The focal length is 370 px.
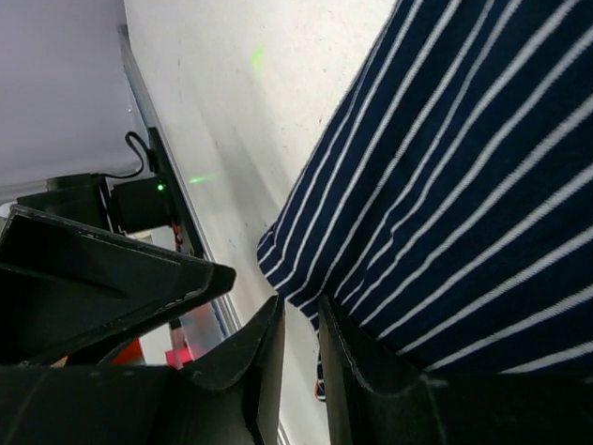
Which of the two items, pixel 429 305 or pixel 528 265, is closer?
pixel 528 265

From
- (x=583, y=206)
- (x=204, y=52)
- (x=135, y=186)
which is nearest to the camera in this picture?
(x=583, y=206)

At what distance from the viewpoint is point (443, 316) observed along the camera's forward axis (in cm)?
9.7

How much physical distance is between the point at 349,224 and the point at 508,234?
0.175ft

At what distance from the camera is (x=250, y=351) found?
0.085 metres

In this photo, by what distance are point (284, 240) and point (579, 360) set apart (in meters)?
0.107

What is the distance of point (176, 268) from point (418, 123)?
11.3cm

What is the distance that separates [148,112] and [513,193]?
0.513 meters

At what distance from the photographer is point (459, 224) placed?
8.8 centimetres

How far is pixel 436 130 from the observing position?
0.091m

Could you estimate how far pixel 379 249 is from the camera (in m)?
0.117

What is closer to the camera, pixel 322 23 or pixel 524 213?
pixel 524 213

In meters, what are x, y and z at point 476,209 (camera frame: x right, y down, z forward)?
(0.041, -0.003, 0.083)

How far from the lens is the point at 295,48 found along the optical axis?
5.70 inches

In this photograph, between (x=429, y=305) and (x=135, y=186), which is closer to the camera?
(x=429, y=305)

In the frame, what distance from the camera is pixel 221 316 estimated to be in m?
0.395

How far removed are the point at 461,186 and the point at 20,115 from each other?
0.733m

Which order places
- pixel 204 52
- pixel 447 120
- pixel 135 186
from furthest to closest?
pixel 135 186 > pixel 204 52 > pixel 447 120

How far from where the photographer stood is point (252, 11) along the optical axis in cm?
17.0

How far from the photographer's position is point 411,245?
0.102m

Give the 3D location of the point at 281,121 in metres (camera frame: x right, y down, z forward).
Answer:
(-0.007, -0.046, 0.171)

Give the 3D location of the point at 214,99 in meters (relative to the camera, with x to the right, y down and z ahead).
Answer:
(-0.056, -0.083, 0.253)

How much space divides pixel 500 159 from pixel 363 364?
0.168ft
